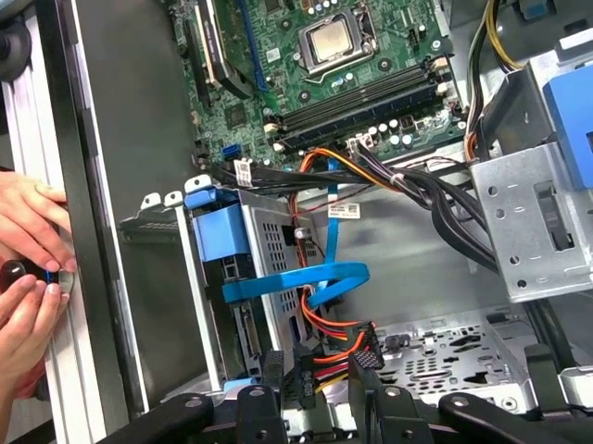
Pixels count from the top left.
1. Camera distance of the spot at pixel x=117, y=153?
About 246 millimetres from the camera.
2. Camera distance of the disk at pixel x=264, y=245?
About 222 millimetres from the camera.
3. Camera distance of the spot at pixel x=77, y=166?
About 219 millimetres from the camera.
